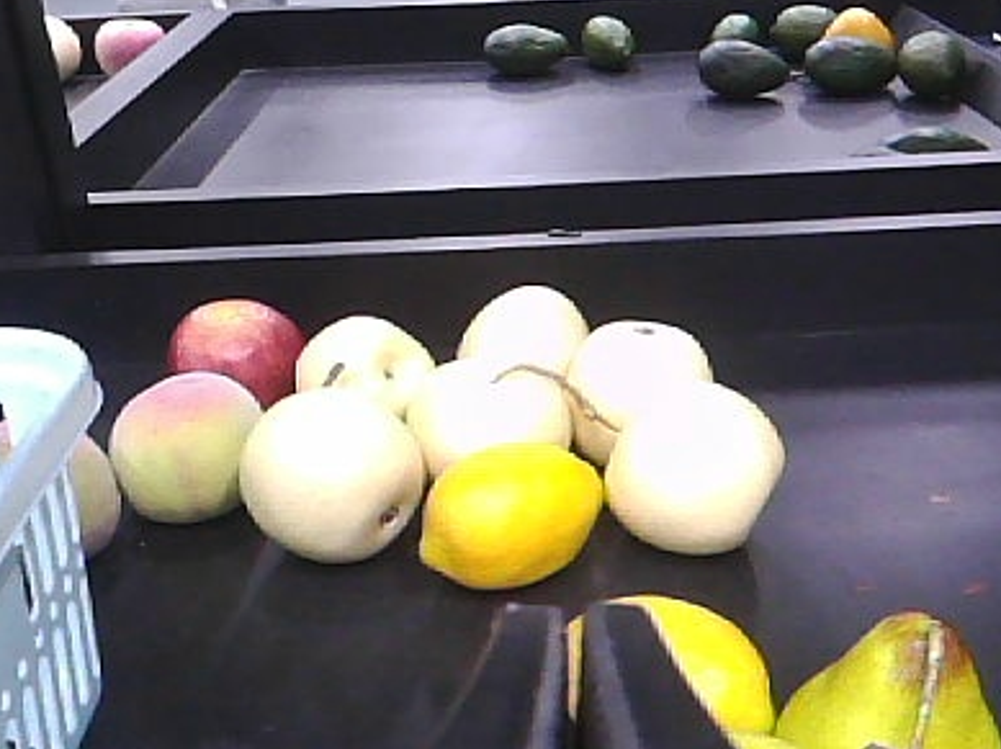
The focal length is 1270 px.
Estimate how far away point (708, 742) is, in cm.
9.1
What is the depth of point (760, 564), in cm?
60.3
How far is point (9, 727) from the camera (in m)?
0.431
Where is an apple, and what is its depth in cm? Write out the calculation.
Position in the image: (330, 462)
Edge pixels: (265, 418), (400, 533)
Span in pixels = sqrt((400 - 265)^2 + (533 - 418)^2) = 177 px
Real span: about 8.4 cm
Distance = focal length * real span / span in pixels = 1270 * 8.4 / 177 = 60.3 cm
